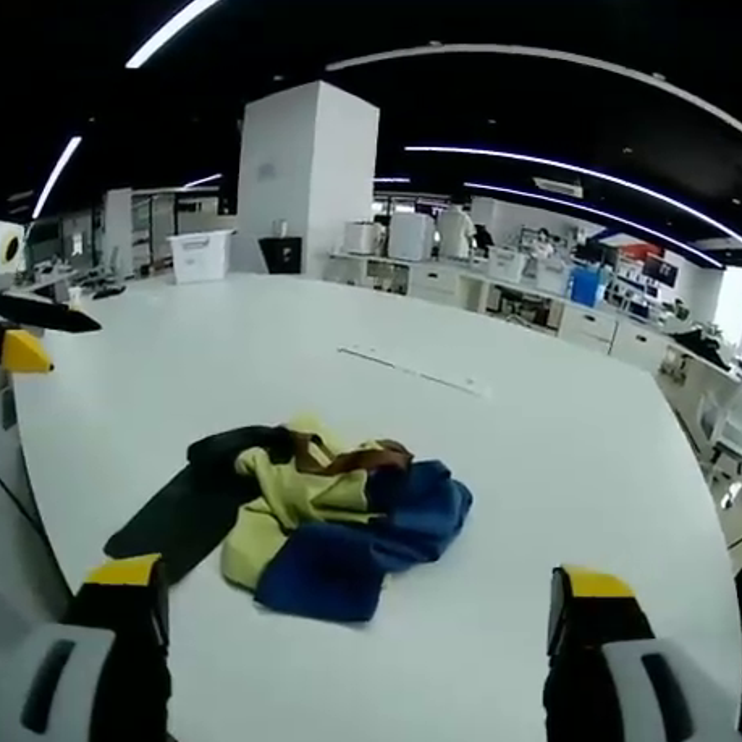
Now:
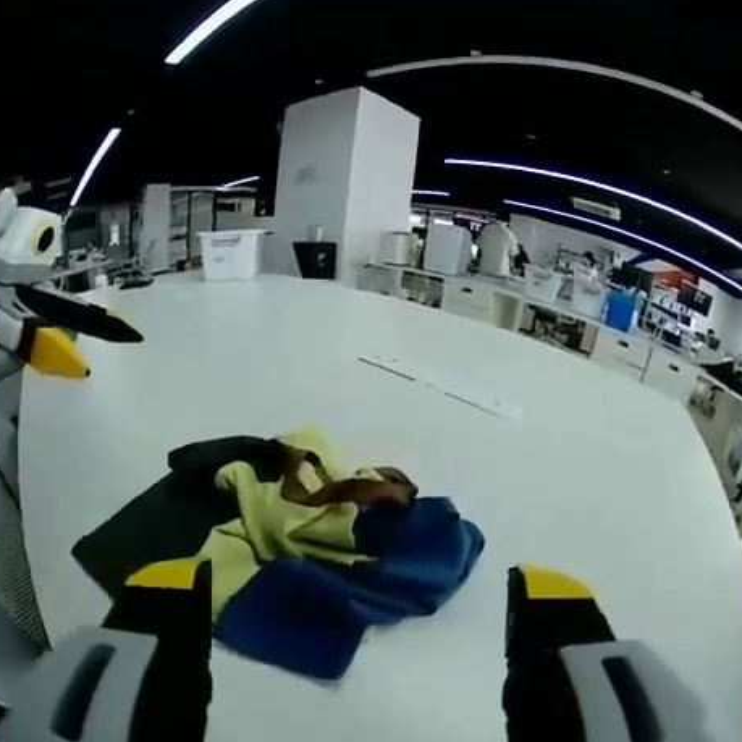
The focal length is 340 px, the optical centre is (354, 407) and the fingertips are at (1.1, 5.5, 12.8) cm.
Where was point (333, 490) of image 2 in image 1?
[344, 461]
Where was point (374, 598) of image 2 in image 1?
[390, 548]
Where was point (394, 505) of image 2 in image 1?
[395, 470]
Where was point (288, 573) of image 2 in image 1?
[314, 535]
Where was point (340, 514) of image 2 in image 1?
[352, 480]
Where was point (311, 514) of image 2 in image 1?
[327, 483]
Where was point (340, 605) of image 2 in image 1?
[362, 556]
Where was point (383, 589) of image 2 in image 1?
[396, 539]
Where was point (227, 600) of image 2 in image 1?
[263, 567]
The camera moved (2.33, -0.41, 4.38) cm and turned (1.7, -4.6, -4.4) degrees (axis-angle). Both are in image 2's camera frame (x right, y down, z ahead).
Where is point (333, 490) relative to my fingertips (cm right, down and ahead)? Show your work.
Same point in image 1: (344, 461)
Lens distortion: small
Corrected for the turn = (344, 461) rotated by (-1.7, 4.6, 4.4) degrees = (367, 472)
Disparity in x = 367 - 333 = 34 px
Pixels from centre = 367 - 354 = 13 px
Depth = (focal length · move right - pixels from centre · move ahead) / disparity = (340 · 2.33 - 13 · 4.38) / 34 = (792.2 - 56.94) / 34 = 735.26 / 34 = 21.6 cm
Right of the camera = (x - centre x) · depth / focal length = (333 - 354) · 21.6 / 340 = -1.3 cm
Down from the camera = (y - centre y) · depth / focal length = (490 - 407) · 21.6 / 340 = 5.3 cm
Offset = (right, down, depth) - fingertips = (-1.3, 5.3, 21.6) - (1.1, 5.5, 12.8) = (-2.4, -0.2, 8.8) cm
Would closing now pinch that exact spot? no
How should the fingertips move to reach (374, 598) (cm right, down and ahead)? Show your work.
Same point in image 1: (390, 548)
Lens distortion: too large to triangulate
Estimated depth ≈ 18.3 cm
Right of the camera ≈ 1.2 cm
Down from the camera ≈ 11.6 cm
Offset = (right, down, depth) - fingertips = (1.2, 11.6, 18.3) - (1.1, 5.5, 12.8) = (0.1, 6.1, 5.5) cm
Would closing now pinch that exact spot? no
